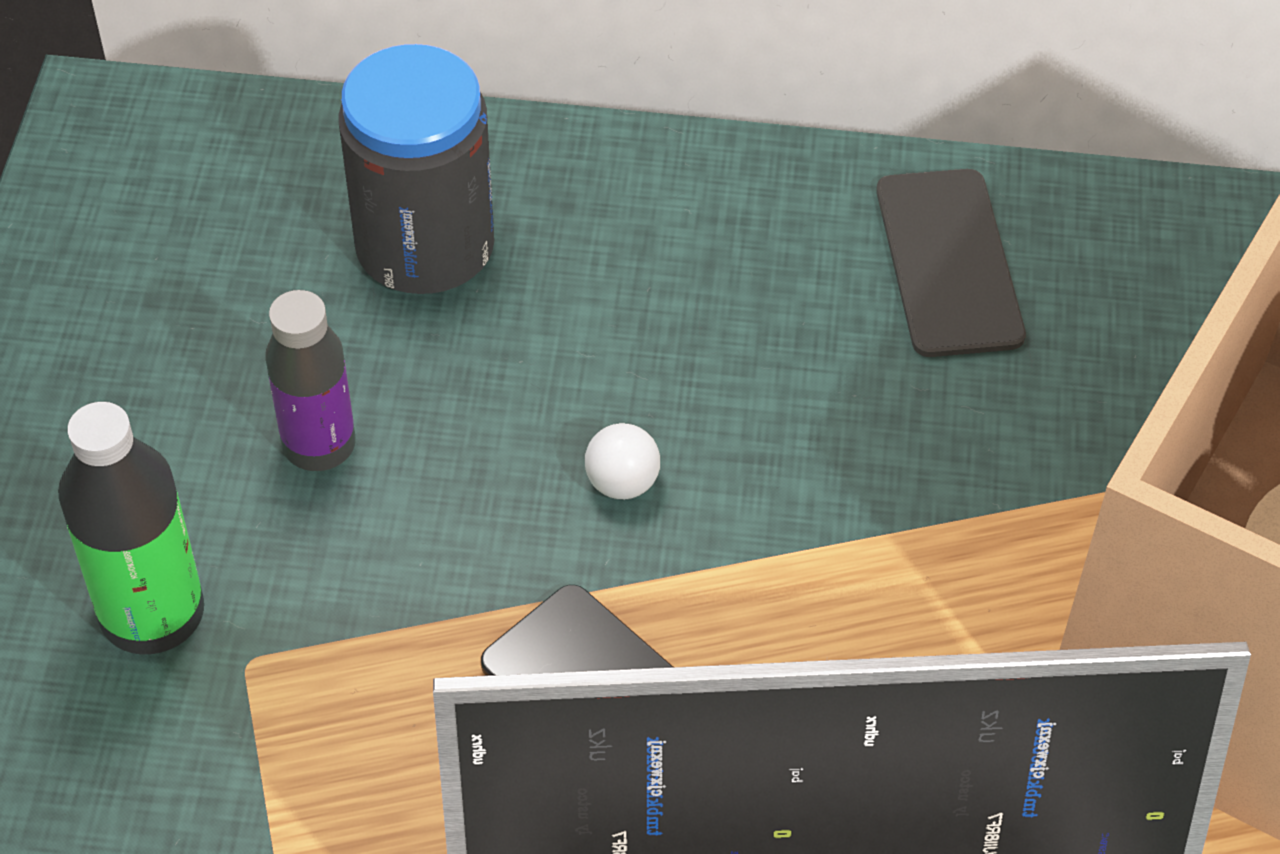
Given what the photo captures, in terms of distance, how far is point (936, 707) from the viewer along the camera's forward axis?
1078 millimetres

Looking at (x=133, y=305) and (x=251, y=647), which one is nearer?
(x=251, y=647)

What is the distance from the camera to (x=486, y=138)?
1408mm

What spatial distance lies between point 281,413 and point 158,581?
0.444 feet

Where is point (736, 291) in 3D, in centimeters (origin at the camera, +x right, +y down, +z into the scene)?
(5.9, -8.2, 147.8)

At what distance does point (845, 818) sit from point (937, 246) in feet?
1.555

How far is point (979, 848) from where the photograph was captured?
1.148 m

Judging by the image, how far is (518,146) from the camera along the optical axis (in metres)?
1.546

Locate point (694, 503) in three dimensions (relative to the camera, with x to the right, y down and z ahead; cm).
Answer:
(3.1, 4.4, 138.6)

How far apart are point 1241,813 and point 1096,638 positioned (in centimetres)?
13.4

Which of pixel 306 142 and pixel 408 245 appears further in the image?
pixel 306 142

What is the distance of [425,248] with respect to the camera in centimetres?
143.3

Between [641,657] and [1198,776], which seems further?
[641,657]

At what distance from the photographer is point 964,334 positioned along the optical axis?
4.756 ft

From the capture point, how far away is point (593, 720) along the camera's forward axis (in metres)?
1.071

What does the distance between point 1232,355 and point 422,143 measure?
0.459 m

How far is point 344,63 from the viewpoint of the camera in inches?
68.23

